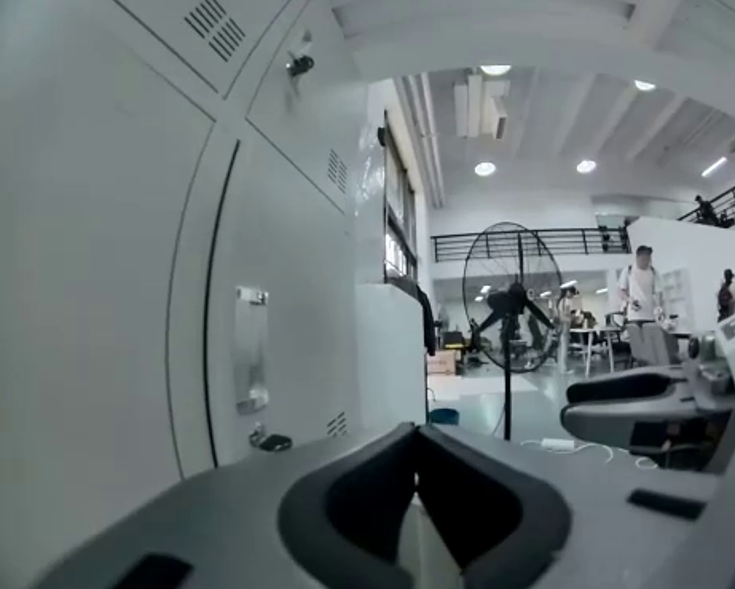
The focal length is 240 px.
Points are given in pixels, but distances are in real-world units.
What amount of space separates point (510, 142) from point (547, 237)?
244.6 centimetres

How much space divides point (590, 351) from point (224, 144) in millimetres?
4600

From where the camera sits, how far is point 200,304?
0.18 metres

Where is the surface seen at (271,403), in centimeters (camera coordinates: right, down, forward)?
(-9.7, 10.4, 22.3)

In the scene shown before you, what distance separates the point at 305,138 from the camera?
0.32m

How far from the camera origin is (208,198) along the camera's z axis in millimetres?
186

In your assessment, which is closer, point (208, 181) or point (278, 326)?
point (208, 181)

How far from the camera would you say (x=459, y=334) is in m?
4.76

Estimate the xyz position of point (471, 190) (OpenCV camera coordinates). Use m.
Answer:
(2.537, -2.692, 5.462)

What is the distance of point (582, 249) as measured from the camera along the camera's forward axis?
176.23 inches

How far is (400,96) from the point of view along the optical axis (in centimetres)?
316.9

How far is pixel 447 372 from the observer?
385.9 centimetres

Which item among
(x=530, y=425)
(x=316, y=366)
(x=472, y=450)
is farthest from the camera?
(x=530, y=425)

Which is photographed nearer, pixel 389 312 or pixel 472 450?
pixel 472 450

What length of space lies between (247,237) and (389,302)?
0.33 m

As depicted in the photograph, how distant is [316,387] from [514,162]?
21.693ft

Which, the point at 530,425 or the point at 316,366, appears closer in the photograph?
the point at 316,366

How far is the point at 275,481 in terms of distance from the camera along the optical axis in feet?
0.19

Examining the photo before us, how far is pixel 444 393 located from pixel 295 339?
10.191 feet

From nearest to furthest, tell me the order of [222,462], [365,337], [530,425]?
1. [222,462]
2. [365,337]
3. [530,425]

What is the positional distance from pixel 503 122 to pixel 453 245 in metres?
3.00

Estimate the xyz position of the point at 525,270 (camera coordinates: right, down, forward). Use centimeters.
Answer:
(82.6, -13.7, 109.1)

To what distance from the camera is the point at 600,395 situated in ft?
0.46
